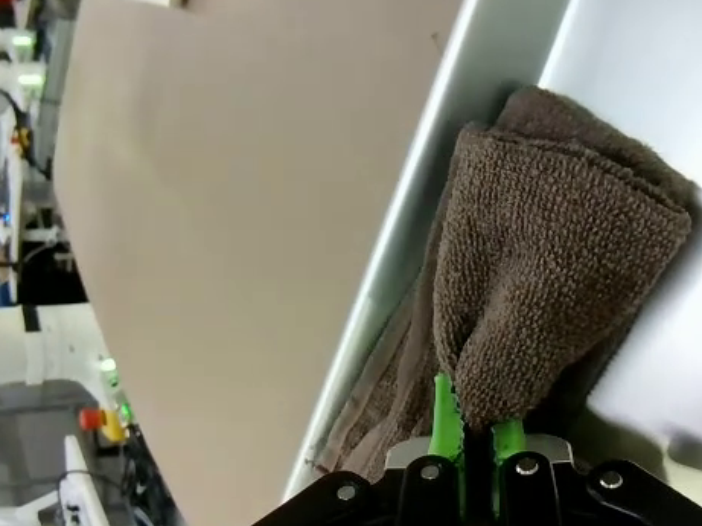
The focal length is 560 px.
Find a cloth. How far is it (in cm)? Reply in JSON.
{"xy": [562, 218], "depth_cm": 11.8}
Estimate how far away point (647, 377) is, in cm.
12.8
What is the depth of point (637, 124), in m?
0.129
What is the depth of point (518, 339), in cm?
11.8
